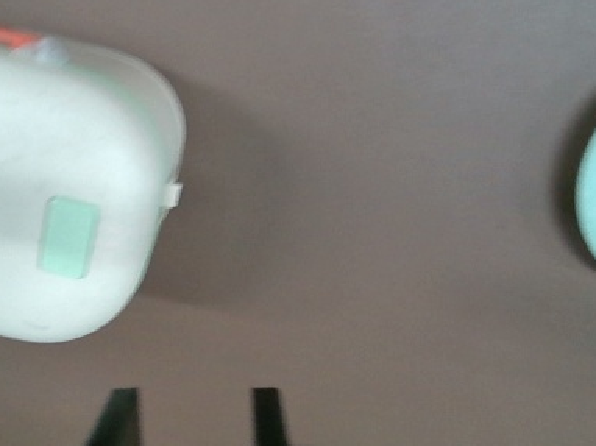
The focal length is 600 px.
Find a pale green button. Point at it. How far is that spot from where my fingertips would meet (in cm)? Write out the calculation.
Where the fingertips would meet: pixel (200, 404), depth ≈ 15.5 cm
Pale green button: pixel (69, 220), depth ≈ 31.9 cm
Ahead = object depth − fingertip depth = 31.9 − 15.5 = 16.4 cm
Right of the fingertips ≈ -8.0 cm
Down from the fingertips ≈ -4.1 cm
Straight-line distance = √(ahead² + right² + down²) = √(16.4² + (-8.0)² + (-4.1)²) = 18.7 cm
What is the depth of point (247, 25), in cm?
45.9
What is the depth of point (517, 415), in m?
0.551
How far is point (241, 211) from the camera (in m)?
0.505
